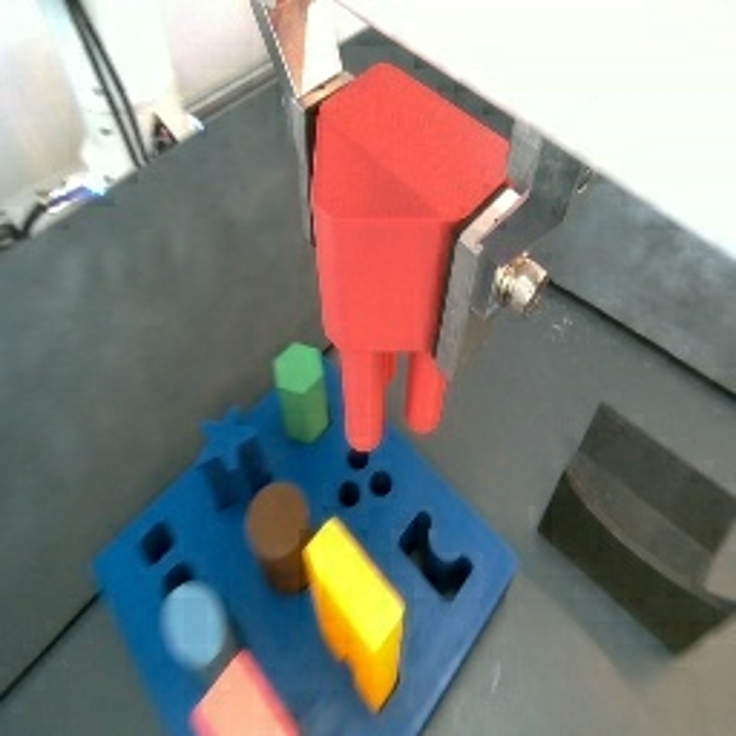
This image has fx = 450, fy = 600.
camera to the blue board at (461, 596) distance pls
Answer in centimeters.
31.8 cm from the camera.
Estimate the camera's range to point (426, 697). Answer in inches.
It's roughly 11.3 in from the lens.
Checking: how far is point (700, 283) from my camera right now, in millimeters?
Somewhere near 463 mm.
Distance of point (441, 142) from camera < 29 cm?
Yes.
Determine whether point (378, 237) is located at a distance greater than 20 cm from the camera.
No.
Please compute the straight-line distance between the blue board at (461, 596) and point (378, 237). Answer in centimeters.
About 25.7 cm.
